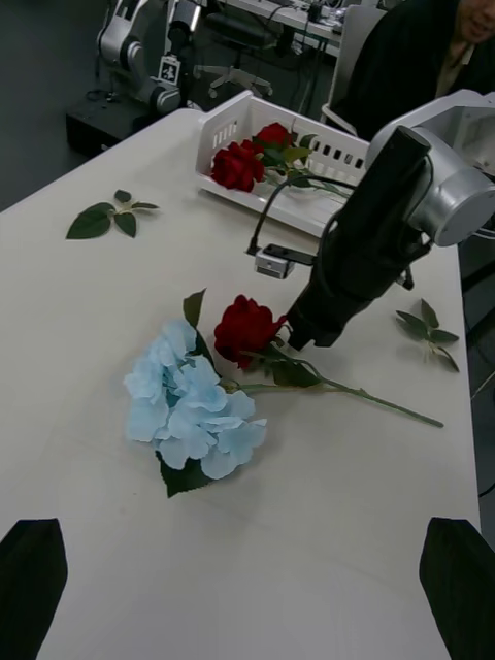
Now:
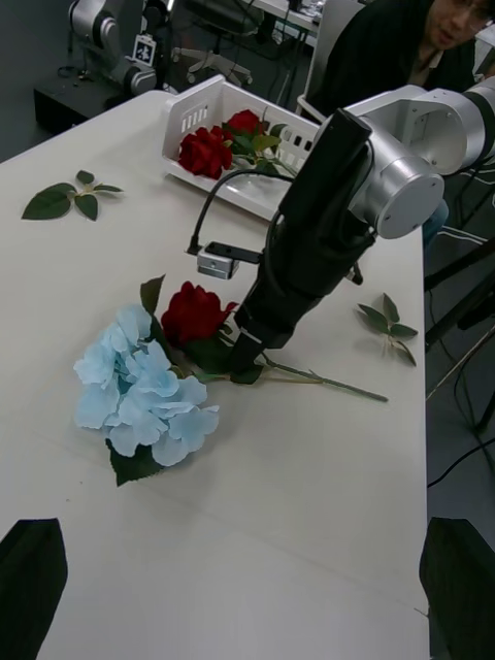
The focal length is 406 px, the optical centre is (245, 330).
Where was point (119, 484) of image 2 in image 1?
[169, 495]
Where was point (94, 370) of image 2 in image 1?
[143, 385]
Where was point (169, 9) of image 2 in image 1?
[192, 29]
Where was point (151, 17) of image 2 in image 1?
[175, 38]
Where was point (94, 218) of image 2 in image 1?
[133, 235]
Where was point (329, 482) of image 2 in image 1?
[378, 493]
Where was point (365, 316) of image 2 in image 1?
[404, 322]
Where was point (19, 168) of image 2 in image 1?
[60, 191]
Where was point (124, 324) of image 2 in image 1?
[170, 338]
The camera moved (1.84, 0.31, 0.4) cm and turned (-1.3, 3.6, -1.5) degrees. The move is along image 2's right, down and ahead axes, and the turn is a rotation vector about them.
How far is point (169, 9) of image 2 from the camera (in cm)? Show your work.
Match in image 1: (192, 29)
Lens distortion: too large to triangulate
Depth: about 167.2 cm
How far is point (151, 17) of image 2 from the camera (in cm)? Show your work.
Match in image 1: (175, 38)
Lens distortion: too large to triangulate
Depth: about 168.4 cm
